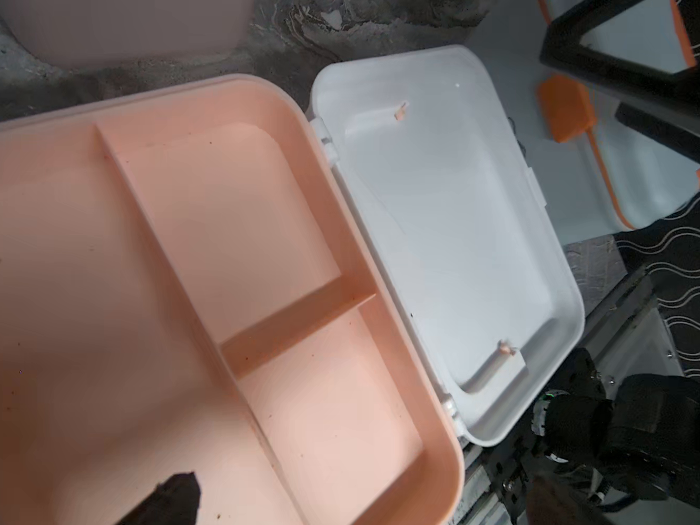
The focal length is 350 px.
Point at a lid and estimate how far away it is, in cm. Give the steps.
Pixel: (411, 125)
Endpoints: (380, 58), (537, 392)
Span in the image = √((537 − 380)² + (392 − 58)²) = 369 px
True span ≈ 20.8 cm
Distance from the camera = focal length × true span ÷ span in the image = 350 × 20.8 ÷ 369 = 19.7 cm
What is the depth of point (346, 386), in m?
0.178
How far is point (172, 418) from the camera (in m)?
0.149
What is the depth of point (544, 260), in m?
0.260
